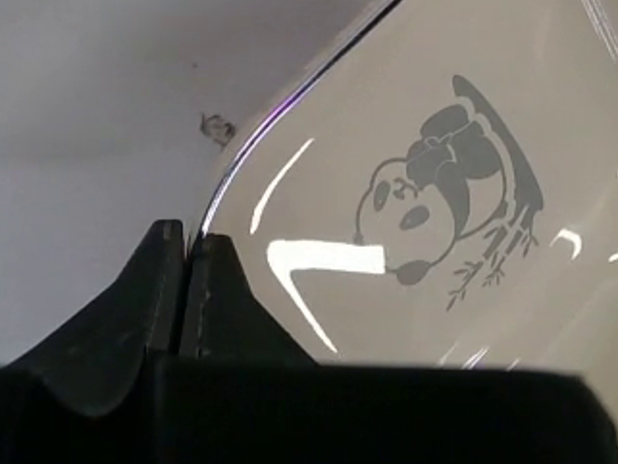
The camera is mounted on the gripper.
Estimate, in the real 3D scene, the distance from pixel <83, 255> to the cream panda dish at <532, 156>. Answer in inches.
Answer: 6.2in
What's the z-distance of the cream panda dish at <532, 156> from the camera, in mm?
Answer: 205mm
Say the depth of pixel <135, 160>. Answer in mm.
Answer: 275mm
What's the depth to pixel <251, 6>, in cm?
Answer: 29.0cm
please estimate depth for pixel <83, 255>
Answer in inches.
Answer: 10.7in
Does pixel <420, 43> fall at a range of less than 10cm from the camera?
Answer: No
